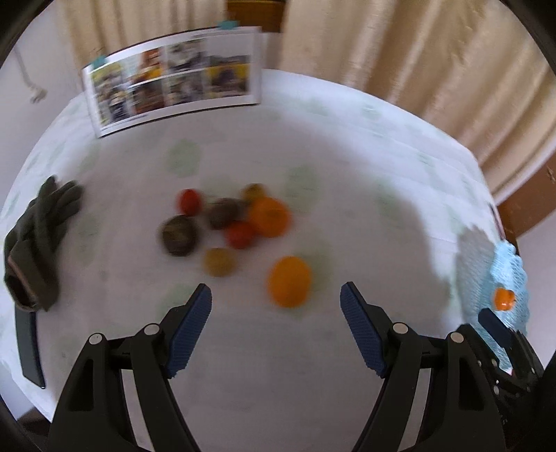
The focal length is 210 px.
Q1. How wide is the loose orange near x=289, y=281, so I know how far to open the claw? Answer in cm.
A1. about 3.8 centimetres

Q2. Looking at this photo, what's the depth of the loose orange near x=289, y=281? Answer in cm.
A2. about 17.0 centimetres

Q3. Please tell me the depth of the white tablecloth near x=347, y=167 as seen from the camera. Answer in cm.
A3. about 27.2 centimetres

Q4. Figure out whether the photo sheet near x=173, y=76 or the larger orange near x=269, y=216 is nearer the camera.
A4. the larger orange

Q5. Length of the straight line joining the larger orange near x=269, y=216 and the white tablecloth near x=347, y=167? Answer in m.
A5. about 0.150 metres

